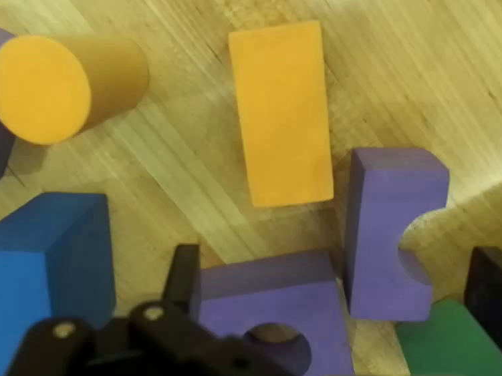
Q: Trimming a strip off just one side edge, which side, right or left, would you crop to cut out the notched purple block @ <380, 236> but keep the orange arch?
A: right
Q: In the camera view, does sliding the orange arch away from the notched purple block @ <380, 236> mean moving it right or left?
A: left
